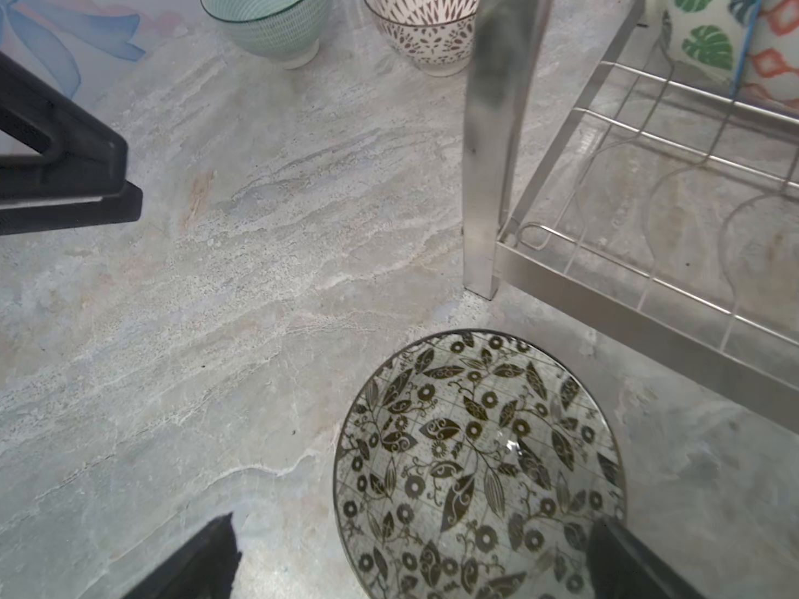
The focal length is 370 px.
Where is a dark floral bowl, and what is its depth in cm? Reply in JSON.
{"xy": [478, 486], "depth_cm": 20.0}
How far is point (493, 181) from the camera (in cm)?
14.8
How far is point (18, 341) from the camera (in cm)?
28.3
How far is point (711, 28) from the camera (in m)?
0.18
